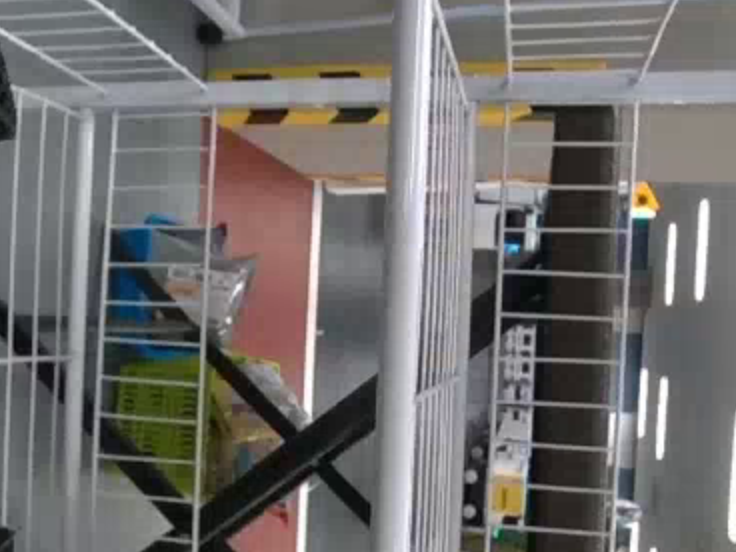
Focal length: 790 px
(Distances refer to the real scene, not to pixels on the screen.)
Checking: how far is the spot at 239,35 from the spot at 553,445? 132.8 cm.
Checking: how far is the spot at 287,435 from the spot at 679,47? 98.1 cm.
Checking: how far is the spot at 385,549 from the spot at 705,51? 142.4 cm.
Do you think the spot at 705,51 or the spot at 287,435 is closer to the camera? The spot at 287,435.
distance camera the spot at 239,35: 160.8 cm.
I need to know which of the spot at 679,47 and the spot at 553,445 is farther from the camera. The spot at 679,47.
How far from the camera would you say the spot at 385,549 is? 24.0 cm.
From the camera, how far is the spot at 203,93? 52.3 cm.
